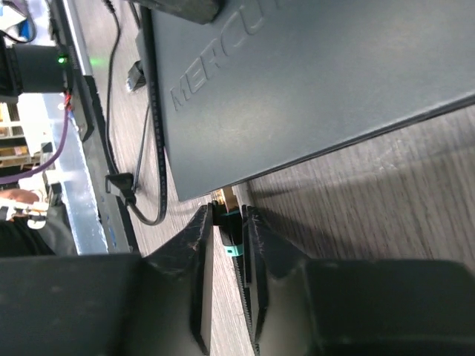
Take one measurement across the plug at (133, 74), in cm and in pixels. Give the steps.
True size: about 1.7 cm
Edge pixels: (131, 67), (137, 89)
Size in pixels = sqrt((137 - 131)^2 + (89 - 67)^2) = 23 px
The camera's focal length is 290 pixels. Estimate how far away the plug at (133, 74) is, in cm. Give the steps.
Depth = focal length * true size / size in pixels = 290 * 1.7 / 23 = 21.4 cm
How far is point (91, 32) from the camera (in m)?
0.321
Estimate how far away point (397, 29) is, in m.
0.061
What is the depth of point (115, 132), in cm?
32.0
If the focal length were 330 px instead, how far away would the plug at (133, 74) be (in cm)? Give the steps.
Depth = focal length * true size / size in pixels = 330 * 1.7 / 23 = 24.4 cm
